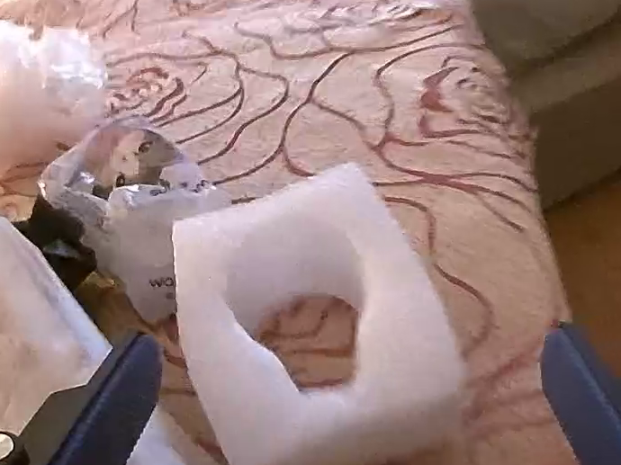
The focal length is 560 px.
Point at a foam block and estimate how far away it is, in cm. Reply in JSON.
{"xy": [323, 235], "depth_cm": 15.1}
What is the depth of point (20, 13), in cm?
39.0
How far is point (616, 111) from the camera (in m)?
0.78
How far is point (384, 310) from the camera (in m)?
0.13
